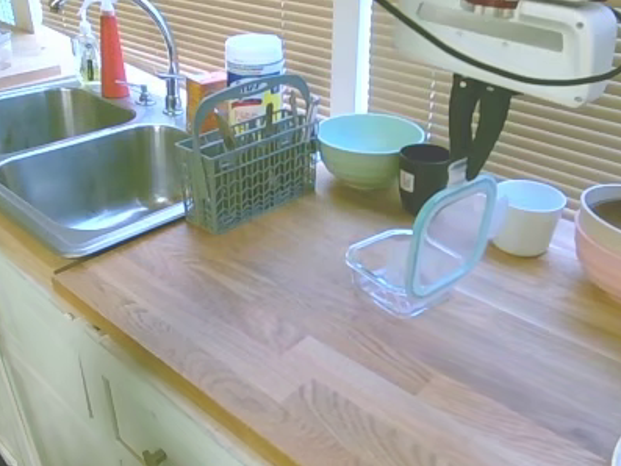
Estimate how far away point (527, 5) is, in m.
0.46
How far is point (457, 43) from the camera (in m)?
0.53
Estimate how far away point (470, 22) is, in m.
0.52
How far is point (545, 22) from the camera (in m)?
0.47
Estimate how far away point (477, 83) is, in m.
0.54
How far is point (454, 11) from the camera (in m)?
0.52
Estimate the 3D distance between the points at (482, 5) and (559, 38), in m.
0.07
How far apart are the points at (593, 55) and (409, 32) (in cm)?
17.4
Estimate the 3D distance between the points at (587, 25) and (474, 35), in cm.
9.9
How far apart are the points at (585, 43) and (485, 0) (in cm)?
8.6
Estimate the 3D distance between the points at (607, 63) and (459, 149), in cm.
15.0
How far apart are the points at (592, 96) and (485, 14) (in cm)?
11.0
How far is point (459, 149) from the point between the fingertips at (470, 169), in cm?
2.5
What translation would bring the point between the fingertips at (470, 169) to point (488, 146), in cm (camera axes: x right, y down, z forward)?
1.1, -1.9, -2.4
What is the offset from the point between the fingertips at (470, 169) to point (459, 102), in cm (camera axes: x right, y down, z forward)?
-1.8, -5.8, -3.0
